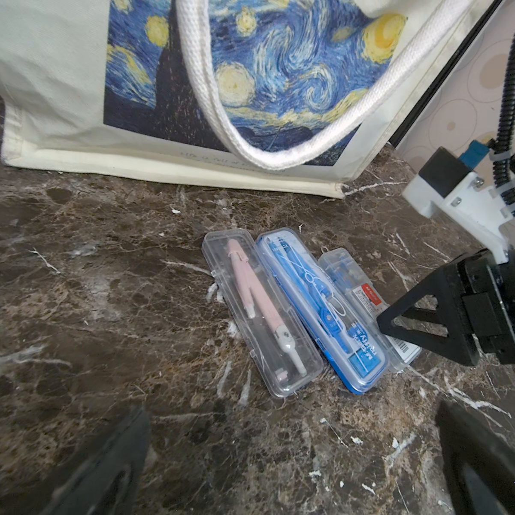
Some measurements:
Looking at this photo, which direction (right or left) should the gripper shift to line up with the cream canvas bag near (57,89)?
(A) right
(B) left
(B) left
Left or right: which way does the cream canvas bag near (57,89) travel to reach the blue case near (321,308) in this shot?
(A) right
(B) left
(A) right
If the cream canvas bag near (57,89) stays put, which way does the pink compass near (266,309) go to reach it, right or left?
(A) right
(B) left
(B) left
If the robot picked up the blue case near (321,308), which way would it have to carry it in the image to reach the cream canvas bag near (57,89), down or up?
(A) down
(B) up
(B) up
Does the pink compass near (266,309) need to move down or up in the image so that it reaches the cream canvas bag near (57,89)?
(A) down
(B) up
(B) up
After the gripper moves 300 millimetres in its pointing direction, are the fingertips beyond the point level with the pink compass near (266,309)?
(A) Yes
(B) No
(A) Yes
